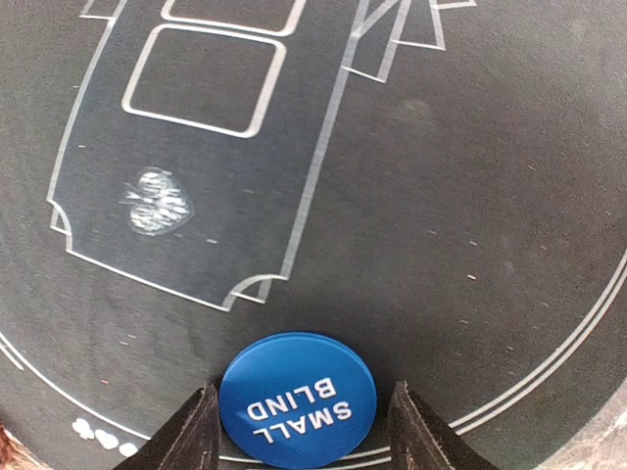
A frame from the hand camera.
1. I'm trying to aim at the blue marker disc — tell me the sideways and up/down shift. (in inches)
left by 0.1 in; up by 0.4 in
